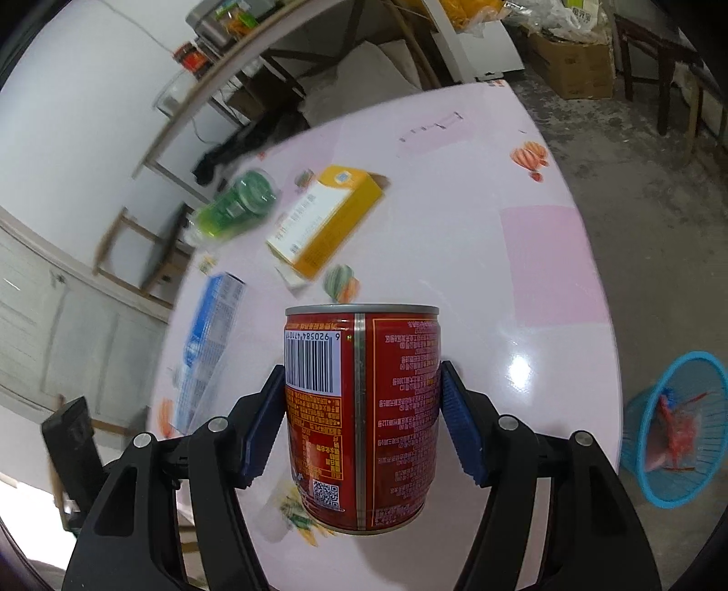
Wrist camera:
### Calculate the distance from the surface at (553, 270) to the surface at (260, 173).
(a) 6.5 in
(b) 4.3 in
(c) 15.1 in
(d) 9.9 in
(c)

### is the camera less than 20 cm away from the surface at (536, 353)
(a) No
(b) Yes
(b)

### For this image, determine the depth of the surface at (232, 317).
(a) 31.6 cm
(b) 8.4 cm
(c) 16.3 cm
(a)

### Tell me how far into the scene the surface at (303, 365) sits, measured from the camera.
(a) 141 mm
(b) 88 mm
(b)

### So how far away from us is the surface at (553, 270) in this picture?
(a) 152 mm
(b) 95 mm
(a)

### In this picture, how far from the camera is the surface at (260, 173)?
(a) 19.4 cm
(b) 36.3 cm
(b)

